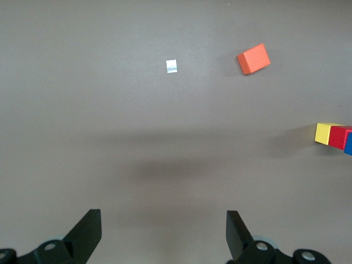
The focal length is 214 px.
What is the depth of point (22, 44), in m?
0.492
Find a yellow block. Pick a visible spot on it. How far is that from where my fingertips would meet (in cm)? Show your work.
Where the fingertips would meet: at (164, 214), depth: about 16.4 cm
Yellow block: at (324, 132), depth: about 54.0 cm
Ahead = object depth - fingertip depth = 54.0 - 16.4 = 37.6 cm
Right of the fingertips: about 38.5 cm
Down from the fingertips: about -6.6 cm
Distance = sqrt(ahead^2 + right^2 + down^2) = sqrt(37.6^2 + 38.5^2 + (-6.6)^2) = 54.2 cm
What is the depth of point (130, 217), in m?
0.595
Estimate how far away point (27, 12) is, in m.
0.479
